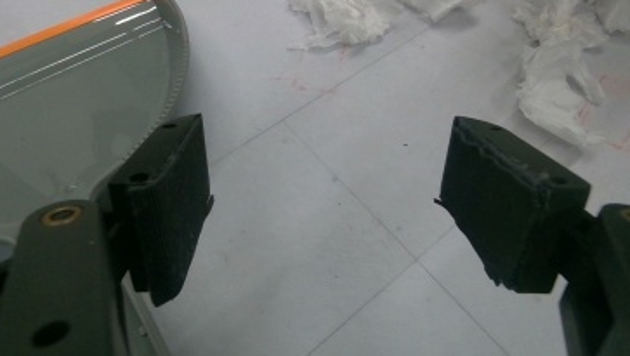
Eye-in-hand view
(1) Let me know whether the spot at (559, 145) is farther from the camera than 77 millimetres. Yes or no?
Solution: Yes.
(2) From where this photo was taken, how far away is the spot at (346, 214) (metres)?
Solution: 0.168 metres.
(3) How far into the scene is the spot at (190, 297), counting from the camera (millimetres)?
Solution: 150 millimetres.
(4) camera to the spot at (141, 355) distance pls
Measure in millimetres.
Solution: 138 millimetres.
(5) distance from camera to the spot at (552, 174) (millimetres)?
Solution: 78 millimetres.
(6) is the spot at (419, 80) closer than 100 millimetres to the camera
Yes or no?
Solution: No.
